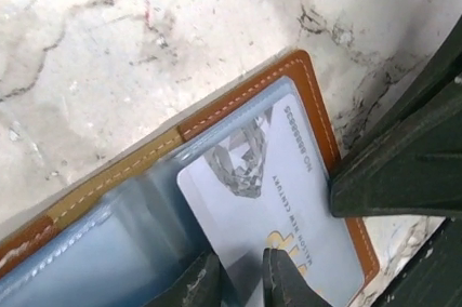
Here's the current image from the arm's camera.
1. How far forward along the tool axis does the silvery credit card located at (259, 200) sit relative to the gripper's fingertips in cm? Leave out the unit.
1.7
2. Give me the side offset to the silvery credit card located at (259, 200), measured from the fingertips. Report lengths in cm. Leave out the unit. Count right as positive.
+0.5
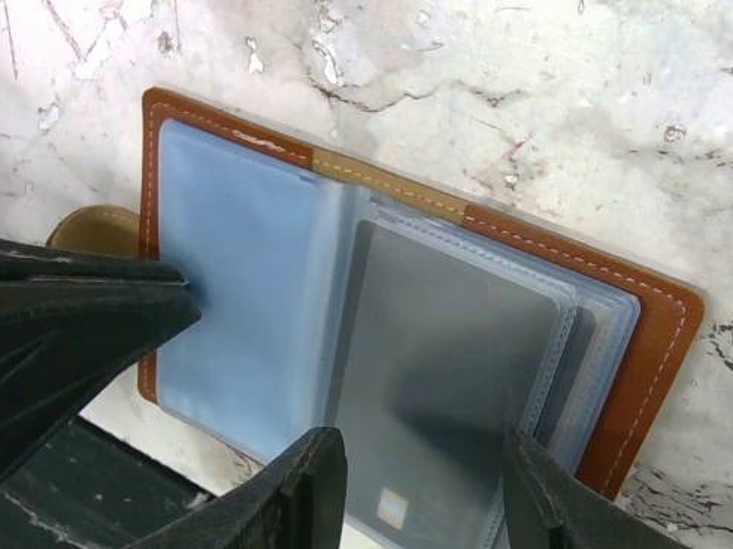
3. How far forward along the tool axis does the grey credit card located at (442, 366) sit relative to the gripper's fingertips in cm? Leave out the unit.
1.9
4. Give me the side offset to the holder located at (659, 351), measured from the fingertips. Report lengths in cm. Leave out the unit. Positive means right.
+5.1
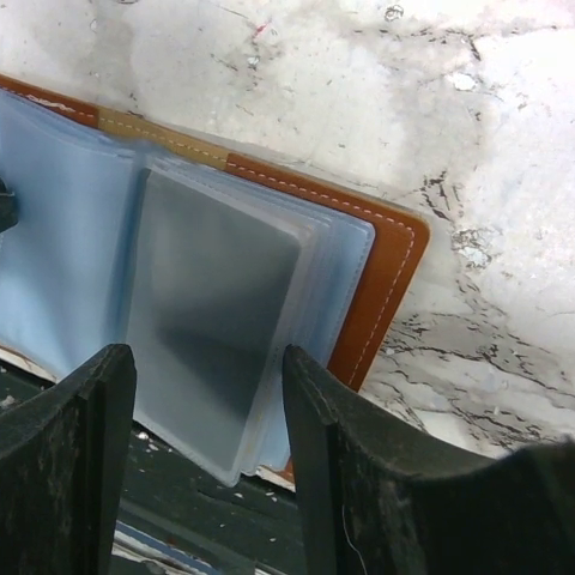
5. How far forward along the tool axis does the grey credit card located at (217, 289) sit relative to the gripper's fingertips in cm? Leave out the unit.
1.9
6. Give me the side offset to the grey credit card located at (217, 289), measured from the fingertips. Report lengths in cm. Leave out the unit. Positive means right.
+0.3
